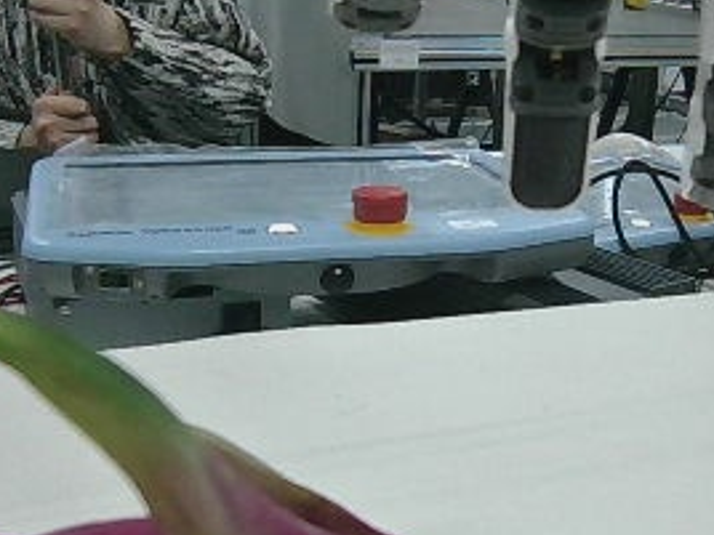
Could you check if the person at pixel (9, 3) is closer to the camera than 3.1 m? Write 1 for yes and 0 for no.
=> 1
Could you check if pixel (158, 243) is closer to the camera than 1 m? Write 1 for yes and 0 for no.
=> 1
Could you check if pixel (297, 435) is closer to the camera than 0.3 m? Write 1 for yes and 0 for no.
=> 0
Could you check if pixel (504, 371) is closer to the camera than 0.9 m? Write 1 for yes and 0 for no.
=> 1
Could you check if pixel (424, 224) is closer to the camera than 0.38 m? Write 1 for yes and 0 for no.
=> 0
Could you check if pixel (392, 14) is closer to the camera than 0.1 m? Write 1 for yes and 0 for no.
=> 0
